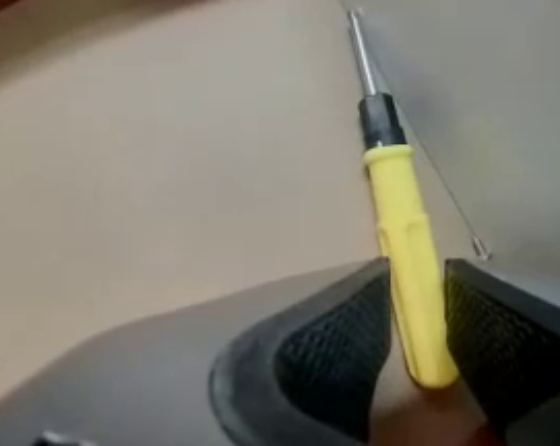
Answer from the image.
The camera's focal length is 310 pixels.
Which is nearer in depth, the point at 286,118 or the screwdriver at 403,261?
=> the screwdriver at 403,261
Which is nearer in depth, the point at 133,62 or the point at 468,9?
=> the point at 468,9
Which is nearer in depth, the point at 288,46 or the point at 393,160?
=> the point at 393,160
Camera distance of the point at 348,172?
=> 5.0 inches
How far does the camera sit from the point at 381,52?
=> 4.5 inches
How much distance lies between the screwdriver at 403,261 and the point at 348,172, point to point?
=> 1.7 inches
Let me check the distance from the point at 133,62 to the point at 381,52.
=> 4.6 inches
